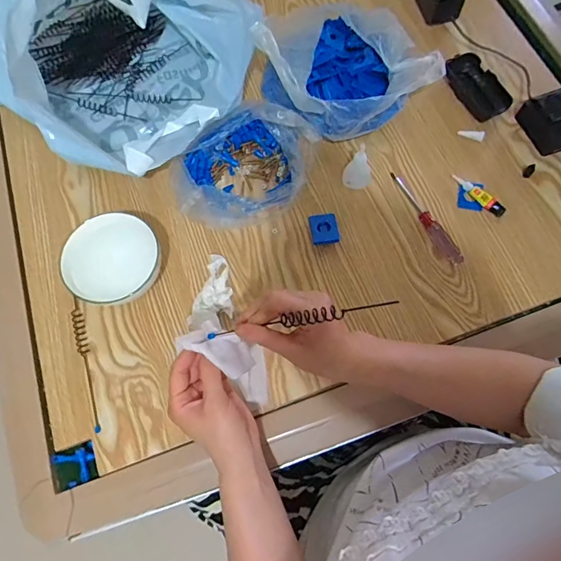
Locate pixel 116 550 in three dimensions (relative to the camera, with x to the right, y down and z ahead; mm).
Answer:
(-427, 700, 1123)

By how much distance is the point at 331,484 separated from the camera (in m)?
0.571

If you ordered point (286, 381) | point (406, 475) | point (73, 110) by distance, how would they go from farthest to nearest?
point (73, 110)
point (286, 381)
point (406, 475)

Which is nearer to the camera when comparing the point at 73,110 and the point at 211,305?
the point at 211,305

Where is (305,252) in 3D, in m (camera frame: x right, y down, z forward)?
(0.033, -0.036, 0.551)

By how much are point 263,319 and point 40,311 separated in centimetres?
34.2

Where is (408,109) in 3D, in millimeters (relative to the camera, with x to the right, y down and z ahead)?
(185, -247, 608)

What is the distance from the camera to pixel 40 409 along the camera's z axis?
50.8 centimetres

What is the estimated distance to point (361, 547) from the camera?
356mm

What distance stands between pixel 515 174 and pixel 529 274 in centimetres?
14.7

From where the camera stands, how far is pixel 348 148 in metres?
0.600

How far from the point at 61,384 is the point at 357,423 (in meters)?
0.355

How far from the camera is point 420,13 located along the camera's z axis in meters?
0.672

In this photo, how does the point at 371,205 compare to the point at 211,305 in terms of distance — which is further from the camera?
the point at 371,205

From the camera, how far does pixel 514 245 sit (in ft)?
1.797

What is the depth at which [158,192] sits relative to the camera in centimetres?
58.9

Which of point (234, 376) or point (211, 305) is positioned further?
point (211, 305)

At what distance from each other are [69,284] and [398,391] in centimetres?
38.1

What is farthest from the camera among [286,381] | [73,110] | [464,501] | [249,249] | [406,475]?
[73,110]

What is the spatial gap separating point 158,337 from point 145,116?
33.4 cm

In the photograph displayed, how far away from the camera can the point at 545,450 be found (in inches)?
14.10

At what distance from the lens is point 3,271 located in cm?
56.7

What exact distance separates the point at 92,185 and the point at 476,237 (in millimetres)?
529
